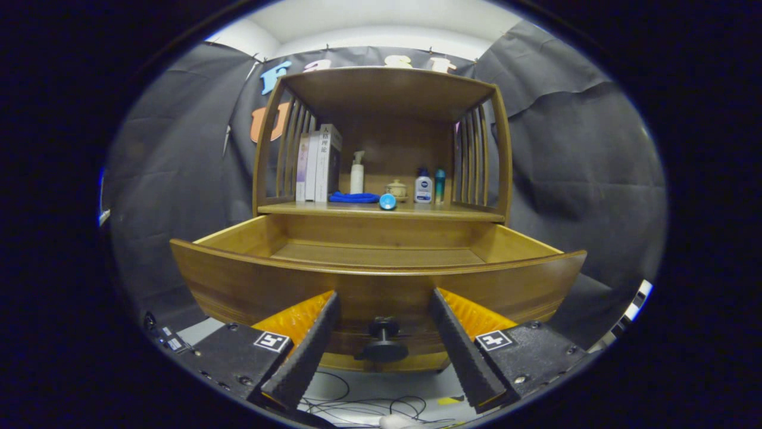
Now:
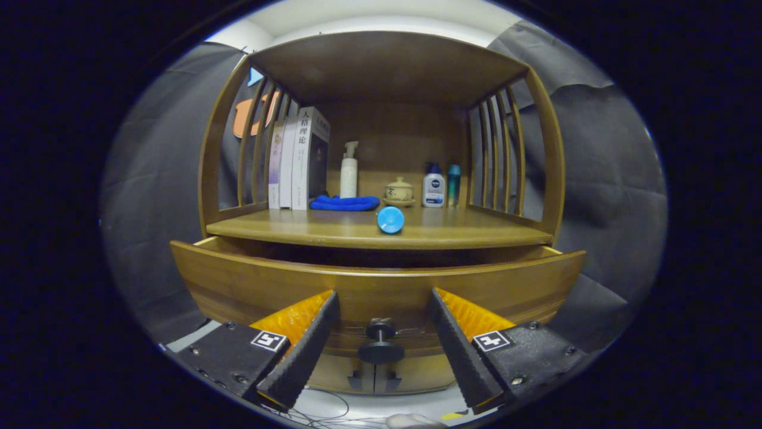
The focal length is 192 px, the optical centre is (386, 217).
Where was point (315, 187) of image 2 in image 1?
[331, 186]
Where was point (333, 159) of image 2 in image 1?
[344, 164]
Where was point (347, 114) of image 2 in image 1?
[356, 128]
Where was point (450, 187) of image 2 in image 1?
[437, 187]
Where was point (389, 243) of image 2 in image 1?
[385, 214]
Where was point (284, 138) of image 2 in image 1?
[309, 147]
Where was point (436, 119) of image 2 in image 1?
[426, 132]
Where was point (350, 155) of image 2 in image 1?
[358, 161]
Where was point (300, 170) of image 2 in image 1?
[322, 172]
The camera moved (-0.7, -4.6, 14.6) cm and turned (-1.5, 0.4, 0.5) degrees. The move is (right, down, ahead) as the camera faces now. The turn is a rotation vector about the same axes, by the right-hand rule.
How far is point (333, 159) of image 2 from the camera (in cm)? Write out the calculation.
In image 1: (344, 164)
Lens distortion: too large to triangulate
Depth: about 51.4 cm
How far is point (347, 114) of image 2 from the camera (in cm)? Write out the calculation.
In image 1: (356, 128)
Lens distortion: too large to triangulate
Depth: about 48.3 cm
